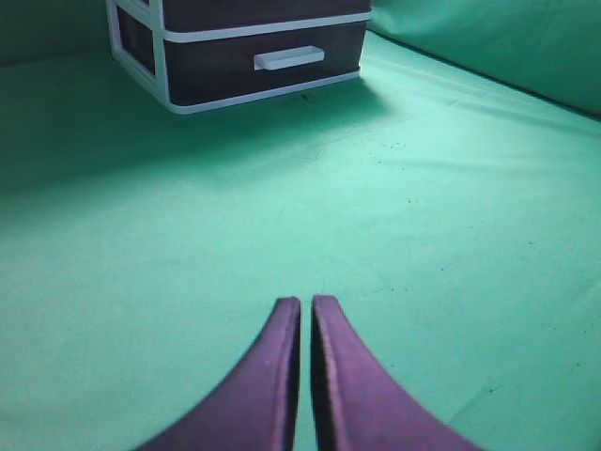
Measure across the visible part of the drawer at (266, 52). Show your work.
Real size ~ 7.9 cm
Edges: (264, 33), (270, 89)
Size in the image = sqrt((270 - 264)**2 + (89 - 33)**2) = 56 px
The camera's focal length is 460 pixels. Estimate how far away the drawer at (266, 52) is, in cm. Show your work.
Depth = focal length * real size / size in the image = 460 * 7.9 / 56 = 64.9 cm
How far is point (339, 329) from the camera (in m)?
0.097
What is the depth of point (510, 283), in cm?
41.8
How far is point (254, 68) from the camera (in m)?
0.639
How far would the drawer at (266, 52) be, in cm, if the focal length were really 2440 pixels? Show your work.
Depth = focal length * real size / size in the image = 2440 * 7.9 / 56 = 344.2 cm
